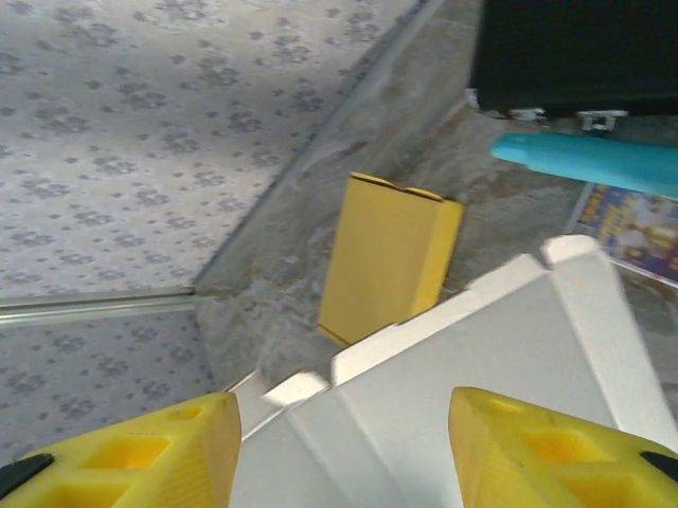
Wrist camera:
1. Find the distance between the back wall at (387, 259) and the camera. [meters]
0.455 m.
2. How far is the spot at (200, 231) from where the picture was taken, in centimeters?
72.3 cm.
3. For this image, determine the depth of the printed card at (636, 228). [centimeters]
30.6 cm.
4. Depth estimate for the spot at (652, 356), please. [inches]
12.4 in.
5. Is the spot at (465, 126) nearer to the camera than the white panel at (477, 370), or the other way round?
The white panel at (477, 370).
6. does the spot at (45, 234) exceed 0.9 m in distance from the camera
No.
